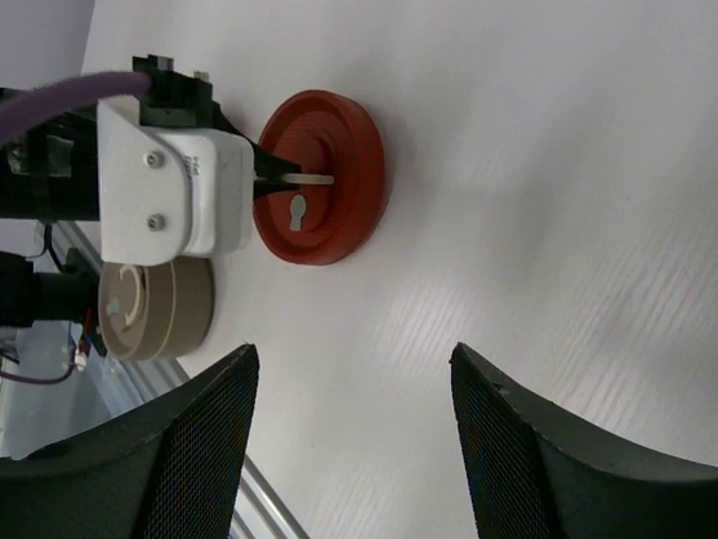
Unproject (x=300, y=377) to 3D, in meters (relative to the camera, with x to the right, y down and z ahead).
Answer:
(-0.043, 0.079, 0.370)

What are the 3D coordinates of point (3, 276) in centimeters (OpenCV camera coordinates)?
(-40.3, 0.8, 56.9)

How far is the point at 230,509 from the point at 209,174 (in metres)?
0.10

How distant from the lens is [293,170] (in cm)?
31.5

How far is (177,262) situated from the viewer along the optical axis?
440 millimetres

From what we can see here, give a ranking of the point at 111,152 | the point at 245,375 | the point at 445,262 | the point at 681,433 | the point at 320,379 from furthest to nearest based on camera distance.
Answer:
1. the point at 320,379
2. the point at 445,262
3. the point at 681,433
4. the point at 111,152
5. the point at 245,375

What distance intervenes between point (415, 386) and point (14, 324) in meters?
0.52

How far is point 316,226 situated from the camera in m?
0.34

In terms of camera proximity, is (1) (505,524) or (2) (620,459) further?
(1) (505,524)

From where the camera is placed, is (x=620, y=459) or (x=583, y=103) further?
(x=583, y=103)

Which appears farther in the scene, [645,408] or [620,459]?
[645,408]

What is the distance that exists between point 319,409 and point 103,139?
242 millimetres

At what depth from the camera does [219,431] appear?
0.11m

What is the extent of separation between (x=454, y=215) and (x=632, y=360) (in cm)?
11.9

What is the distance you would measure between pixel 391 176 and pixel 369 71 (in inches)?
3.06

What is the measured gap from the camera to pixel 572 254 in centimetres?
23.9

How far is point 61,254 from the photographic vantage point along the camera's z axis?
776 mm

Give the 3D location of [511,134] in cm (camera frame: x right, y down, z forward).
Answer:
(8.0, -7.1, 26.7)

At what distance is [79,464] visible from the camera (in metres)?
0.07

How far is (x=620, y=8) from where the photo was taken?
0.23 m

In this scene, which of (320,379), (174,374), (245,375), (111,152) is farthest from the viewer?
(174,374)

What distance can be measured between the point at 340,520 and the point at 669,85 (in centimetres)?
31.0

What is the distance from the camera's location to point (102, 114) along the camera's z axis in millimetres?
165
